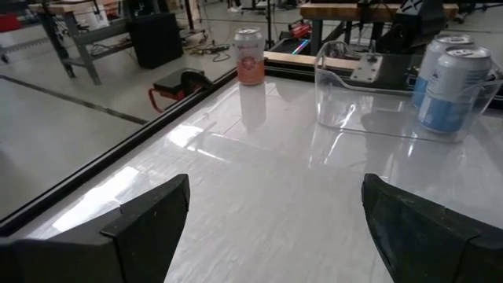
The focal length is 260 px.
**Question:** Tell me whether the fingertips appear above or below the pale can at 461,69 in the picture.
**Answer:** below

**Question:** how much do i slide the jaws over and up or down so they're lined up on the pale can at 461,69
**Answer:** 28.2 cm right / 3.3 cm up

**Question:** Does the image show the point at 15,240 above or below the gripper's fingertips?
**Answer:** below

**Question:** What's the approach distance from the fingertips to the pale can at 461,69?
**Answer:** ~27.3 cm

